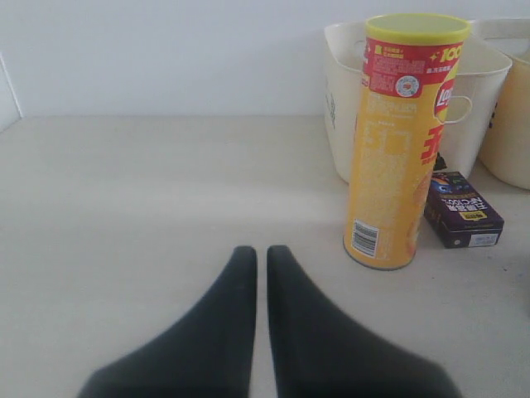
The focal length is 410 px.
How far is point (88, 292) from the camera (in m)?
0.356
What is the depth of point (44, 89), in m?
0.671
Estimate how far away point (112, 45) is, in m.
0.627
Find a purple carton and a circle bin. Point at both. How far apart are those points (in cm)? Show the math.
Purple carton: at (462, 219), depth ≈ 37.2 cm
Circle bin: at (505, 152), depth ≈ 46.3 cm
Difference in the image plane ≈ 11.3 cm
Depth difference = 46.3 - 37.2 = 9.1 cm
Distance = √(difference in the image plane² + depth difference²) = √(11.3² + 9.1²) = 14.5 cm
